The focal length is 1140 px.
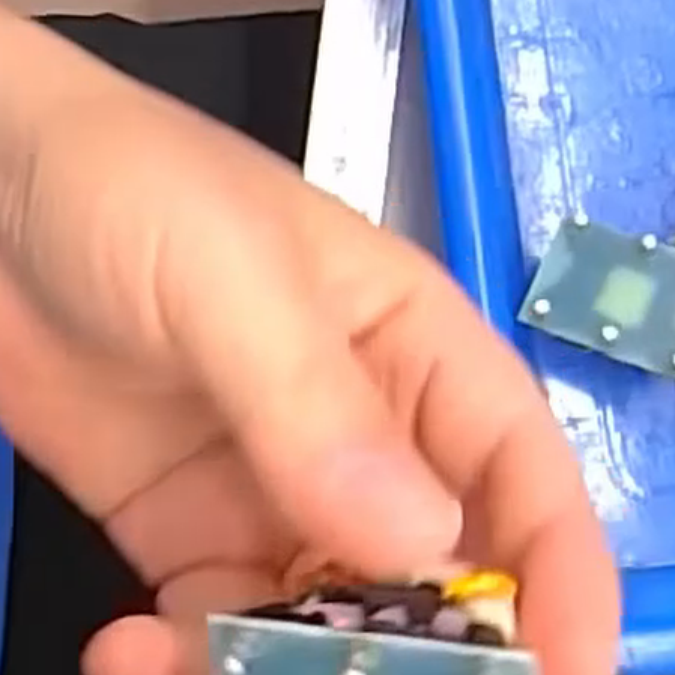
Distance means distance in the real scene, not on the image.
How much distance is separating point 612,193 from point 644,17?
0.151ft

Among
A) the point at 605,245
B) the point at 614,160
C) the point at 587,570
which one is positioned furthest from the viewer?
the point at 614,160

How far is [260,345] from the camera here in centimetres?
14.8

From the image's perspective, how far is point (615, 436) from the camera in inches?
10.18

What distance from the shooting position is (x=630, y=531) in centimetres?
25.6

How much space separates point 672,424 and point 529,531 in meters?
0.116

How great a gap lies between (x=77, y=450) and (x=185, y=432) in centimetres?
1.8

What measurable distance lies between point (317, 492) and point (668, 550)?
141 mm

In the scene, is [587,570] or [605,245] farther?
[605,245]

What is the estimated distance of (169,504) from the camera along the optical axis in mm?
194

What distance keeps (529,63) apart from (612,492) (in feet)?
0.337

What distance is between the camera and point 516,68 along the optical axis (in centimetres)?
27.2

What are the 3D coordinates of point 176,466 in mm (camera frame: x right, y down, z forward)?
(-27, 21, 192)

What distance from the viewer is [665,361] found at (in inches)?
8.96

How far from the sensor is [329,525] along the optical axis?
0.140 meters

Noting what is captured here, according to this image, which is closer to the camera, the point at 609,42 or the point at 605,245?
the point at 605,245

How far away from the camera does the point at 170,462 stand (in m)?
0.192

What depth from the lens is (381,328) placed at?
17.5 centimetres

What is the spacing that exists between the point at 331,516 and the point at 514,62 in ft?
0.542

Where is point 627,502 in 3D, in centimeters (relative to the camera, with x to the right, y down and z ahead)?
(6.5, 3.7, 25.7)

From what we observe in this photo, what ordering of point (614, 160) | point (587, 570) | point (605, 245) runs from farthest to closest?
point (614, 160) → point (605, 245) → point (587, 570)

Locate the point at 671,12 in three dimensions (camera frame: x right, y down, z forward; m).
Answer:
(0.082, -0.080, 0.275)
